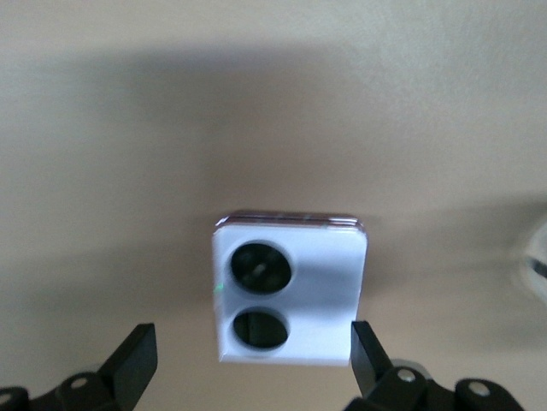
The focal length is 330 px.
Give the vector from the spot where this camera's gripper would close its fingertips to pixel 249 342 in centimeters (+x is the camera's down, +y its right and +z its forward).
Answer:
(1.8, -0.4, 2.6)

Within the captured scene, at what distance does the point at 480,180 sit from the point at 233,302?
0.463ft

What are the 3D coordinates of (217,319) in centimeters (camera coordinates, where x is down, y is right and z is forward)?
(6.9, -3.5, 20.2)

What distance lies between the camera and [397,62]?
14.2 cm

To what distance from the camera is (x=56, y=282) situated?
0.635 ft

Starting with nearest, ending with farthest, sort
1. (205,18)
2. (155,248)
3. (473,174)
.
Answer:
(205,18) < (473,174) < (155,248)

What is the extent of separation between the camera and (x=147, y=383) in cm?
13.9

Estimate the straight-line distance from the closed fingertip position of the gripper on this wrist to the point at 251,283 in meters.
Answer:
0.022

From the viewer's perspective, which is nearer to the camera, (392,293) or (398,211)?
(398,211)

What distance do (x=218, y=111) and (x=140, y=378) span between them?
0.118m

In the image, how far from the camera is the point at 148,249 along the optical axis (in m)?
0.184

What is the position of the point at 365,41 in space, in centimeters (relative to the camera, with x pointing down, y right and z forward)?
(-7.0, 3.8, 14.0)

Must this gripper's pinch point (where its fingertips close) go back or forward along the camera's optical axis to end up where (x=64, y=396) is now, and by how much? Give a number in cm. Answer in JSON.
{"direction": "back", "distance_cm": 6.7}

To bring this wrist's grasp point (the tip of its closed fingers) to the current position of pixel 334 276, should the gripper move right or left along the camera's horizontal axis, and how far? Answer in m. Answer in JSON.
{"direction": "right", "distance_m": 0.042}

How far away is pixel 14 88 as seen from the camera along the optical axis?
15.2 cm

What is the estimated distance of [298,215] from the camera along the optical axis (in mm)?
173

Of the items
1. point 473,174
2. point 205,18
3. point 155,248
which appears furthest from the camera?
point 155,248

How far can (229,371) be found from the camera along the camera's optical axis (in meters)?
0.217

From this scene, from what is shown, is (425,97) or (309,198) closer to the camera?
(425,97)

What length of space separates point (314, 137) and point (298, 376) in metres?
0.157

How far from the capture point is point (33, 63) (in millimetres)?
148

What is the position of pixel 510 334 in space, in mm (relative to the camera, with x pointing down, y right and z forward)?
(76, 141, 196)

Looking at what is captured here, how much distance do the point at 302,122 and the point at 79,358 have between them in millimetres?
208

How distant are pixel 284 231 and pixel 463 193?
0.301 ft

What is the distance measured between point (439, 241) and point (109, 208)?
176 mm

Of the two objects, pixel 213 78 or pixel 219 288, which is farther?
pixel 219 288

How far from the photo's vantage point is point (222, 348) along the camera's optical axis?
7.58 inches
